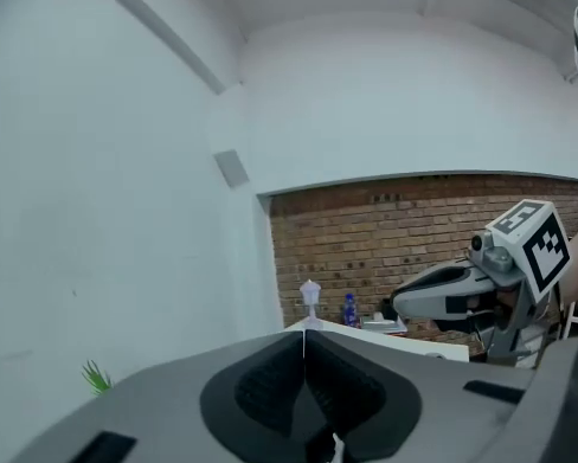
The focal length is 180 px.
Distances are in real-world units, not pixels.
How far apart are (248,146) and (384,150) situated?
968 mm

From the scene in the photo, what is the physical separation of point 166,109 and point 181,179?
1.219 ft

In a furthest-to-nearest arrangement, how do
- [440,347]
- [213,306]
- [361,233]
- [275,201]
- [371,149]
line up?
[275,201] > [361,233] > [371,149] > [213,306] > [440,347]

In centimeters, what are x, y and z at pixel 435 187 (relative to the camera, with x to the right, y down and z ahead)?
(106.9, -34.6, 106.9)

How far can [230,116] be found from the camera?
3.594ft

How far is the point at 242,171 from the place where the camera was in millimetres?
1163

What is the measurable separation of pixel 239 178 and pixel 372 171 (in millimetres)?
885

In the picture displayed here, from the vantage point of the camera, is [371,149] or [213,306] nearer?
[213,306]

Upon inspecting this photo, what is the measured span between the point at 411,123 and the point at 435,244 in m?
0.889

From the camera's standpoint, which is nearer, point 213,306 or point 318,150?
point 213,306

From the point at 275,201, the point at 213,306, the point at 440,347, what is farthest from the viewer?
the point at 275,201

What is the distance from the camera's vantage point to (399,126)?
102.0cm

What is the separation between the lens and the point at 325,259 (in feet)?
4.249

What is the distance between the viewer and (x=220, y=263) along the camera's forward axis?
1.060 m

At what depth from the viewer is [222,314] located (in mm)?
983

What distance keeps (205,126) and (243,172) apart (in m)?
0.388

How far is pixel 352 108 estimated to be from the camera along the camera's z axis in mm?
1106

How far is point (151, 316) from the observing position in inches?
22.61

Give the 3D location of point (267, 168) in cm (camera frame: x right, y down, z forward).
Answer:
(-15.9, -44.9, 125.4)

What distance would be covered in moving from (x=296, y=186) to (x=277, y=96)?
782 millimetres

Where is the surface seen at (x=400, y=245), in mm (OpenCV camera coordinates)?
(801, 94, 1138)

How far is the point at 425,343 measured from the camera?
16.51 inches

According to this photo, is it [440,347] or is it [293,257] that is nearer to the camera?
[440,347]
